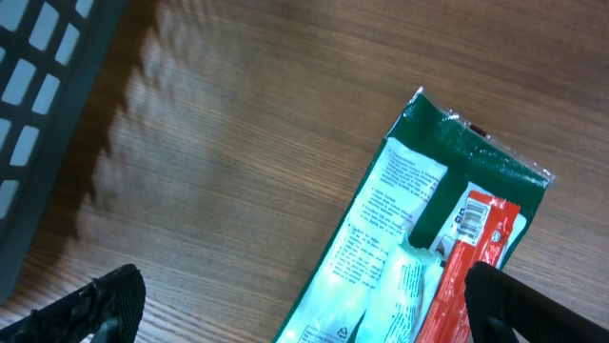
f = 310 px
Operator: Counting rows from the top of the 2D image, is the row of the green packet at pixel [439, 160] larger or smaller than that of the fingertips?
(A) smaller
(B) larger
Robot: A
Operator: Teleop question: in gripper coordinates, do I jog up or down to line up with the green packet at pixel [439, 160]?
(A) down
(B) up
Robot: A
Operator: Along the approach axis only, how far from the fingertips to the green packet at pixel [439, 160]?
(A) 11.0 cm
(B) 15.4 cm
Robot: B
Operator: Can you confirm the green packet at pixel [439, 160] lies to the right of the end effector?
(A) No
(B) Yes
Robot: B
